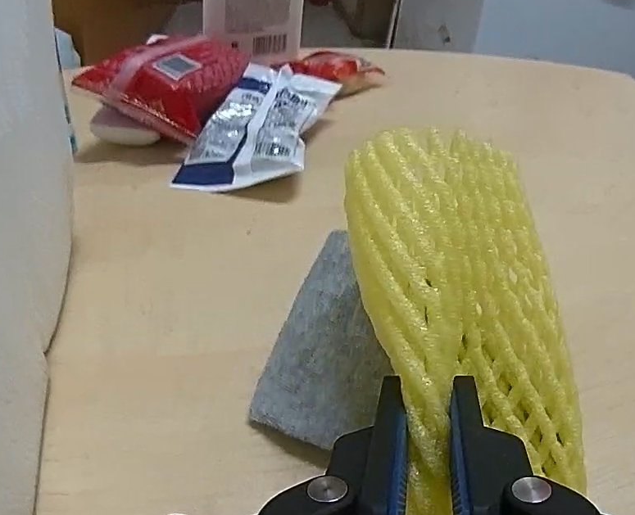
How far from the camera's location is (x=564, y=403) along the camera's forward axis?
11.8cm

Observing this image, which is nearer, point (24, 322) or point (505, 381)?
point (505, 381)

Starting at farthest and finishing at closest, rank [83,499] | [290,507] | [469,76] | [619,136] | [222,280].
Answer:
[469,76], [619,136], [222,280], [83,499], [290,507]

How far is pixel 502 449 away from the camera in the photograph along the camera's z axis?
89mm

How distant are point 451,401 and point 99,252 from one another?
0.190m

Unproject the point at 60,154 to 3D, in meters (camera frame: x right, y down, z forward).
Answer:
(-0.117, -0.045, 0.202)

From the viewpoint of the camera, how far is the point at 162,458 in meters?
0.157

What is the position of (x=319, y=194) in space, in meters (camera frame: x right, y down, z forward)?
(0.001, -0.034, 0.272)

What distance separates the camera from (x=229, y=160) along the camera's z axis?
0.913 ft

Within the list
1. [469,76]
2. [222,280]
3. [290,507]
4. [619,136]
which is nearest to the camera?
[290,507]

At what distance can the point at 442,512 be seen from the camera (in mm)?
106

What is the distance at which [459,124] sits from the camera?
35.0 cm

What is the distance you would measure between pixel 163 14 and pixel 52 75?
3209 millimetres

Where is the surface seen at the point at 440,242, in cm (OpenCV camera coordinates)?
(2.9, -0.4, 11.8)

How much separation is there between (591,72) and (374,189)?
520mm

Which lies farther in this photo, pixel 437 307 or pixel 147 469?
pixel 147 469

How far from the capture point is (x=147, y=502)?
0.144m

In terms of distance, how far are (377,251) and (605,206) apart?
9.05 inches

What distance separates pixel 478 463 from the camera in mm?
85

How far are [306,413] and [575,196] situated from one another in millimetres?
226

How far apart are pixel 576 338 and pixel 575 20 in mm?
1697

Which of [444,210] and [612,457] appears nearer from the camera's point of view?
[444,210]

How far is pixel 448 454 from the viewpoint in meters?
0.105
